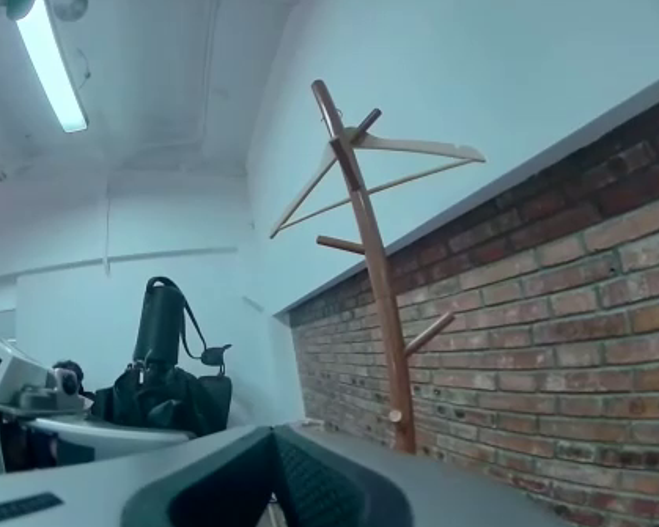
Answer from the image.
From the look of it, pixel (305, 164) is 1.27 m from the camera.
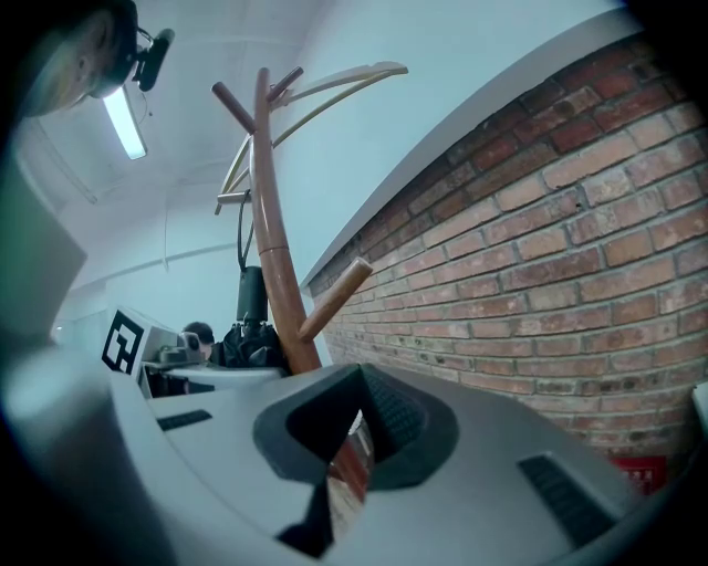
From the look of it, pixel (276, 348) is 0.14 m from the camera.
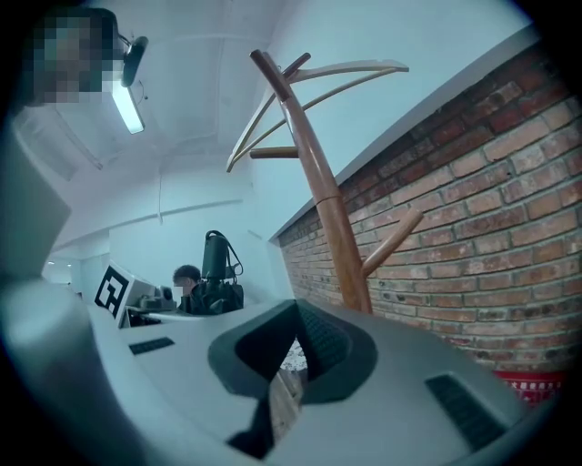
From the look of it, pixel (349, 261) is 0.14 m from the camera.
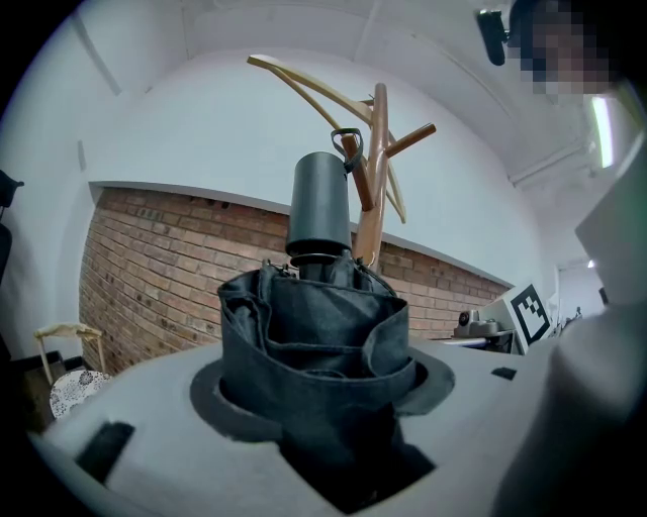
From the look of it, pixel (428, 133) is 0.17 m from the camera.
